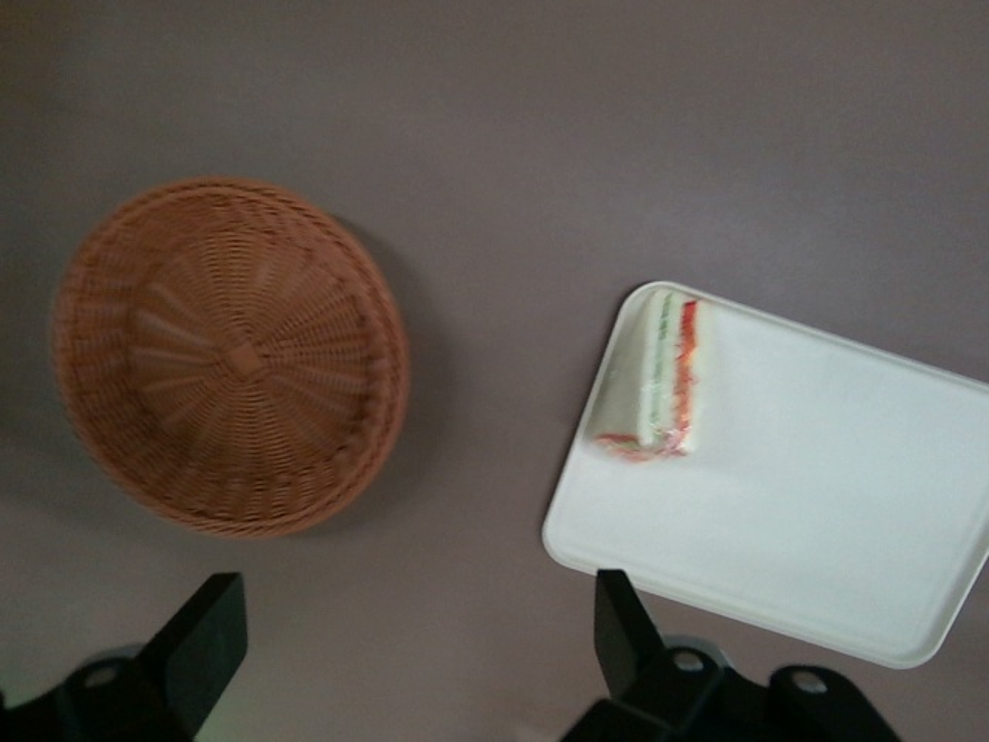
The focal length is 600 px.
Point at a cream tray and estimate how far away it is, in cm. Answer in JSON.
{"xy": [819, 512], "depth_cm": 52.7}
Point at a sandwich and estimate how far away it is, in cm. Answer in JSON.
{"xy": [663, 379], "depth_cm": 48.3}
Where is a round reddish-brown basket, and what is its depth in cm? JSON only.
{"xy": [234, 356], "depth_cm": 52.5}
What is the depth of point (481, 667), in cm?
57.3
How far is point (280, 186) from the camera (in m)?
0.50
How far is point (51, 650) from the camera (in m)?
0.60
